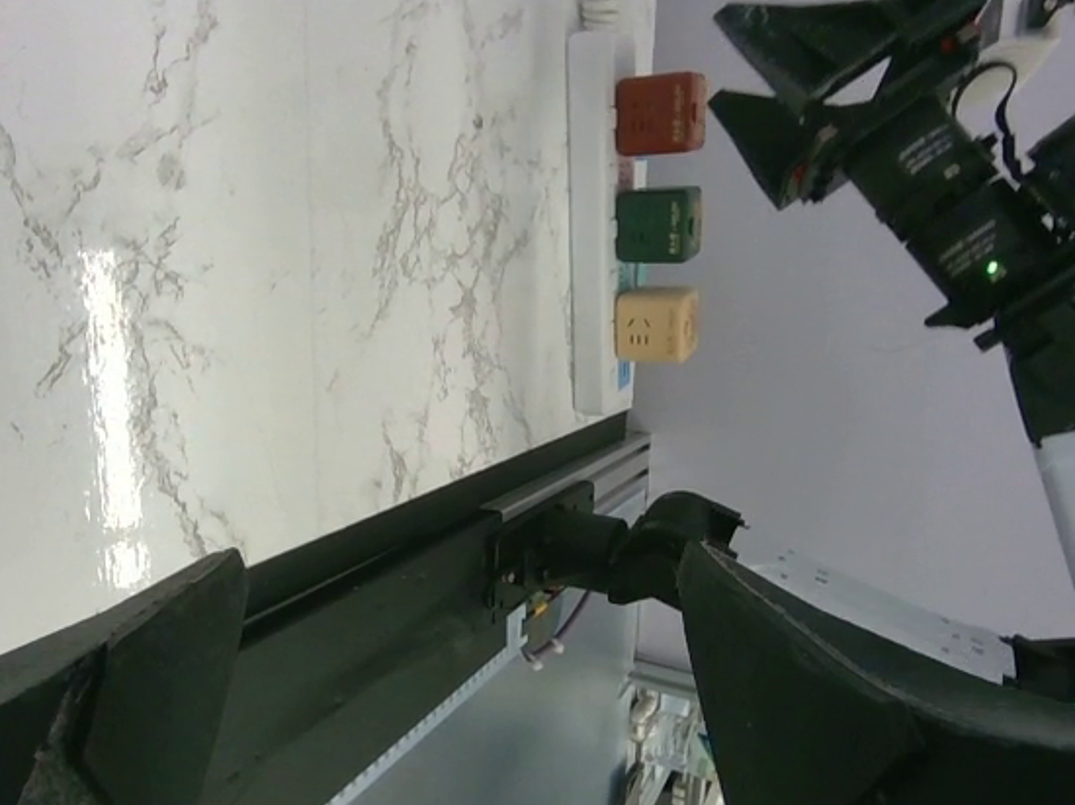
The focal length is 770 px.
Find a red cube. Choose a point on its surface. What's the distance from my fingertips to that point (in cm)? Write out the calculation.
Where the fingertips would meet: at (458, 554), depth ~ 14.9 cm
Red cube: at (661, 108), depth ~ 57.8 cm
Ahead = object depth - fingertip depth = 57.8 - 14.9 = 42.9 cm
Right of the fingertips ~ 15.0 cm
Down from the fingertips ~ -28.5 cm
Distance = sqrt(ahead**2 + right**2 + down**2) = sqrt(42.9**2 + 15.0**2 + (-28.5)**2) = 53.6 cm
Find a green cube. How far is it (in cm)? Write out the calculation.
Pixel: (657, 219)
Opposite edges: (618, 224), (700, 224)
Size in pixels = 700 - 618 = 82 px
Physical size ~ 6.5 cm
Depth = focal length * physical size / size in pixels = 770 * 6.5 / 82 = 61.0 cm
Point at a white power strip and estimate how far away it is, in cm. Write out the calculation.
Pixel: (601, 55)
Opposite edges: (601, 30), (601, 415)
Size in pixels = 415 - 30 = 385 px
Physical size ~ 30.2 cm
Depth = focal length * physical size / size in pixels = 770 * 30.2 / 385 = 60.4 cm
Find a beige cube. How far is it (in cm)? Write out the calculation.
Pixel: (657, 319)
Opposite edges: (616, 325), (696, 325)
Size in pixels = 696 - 616 = 80 px
Physical size ~ 6.7 cm
Depth = focal length * physical size / size in pixels = 770 * 6.7 / 80 = 64.5 cm
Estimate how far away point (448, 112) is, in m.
0.449
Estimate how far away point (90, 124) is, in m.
0.258
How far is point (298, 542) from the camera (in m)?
0.380
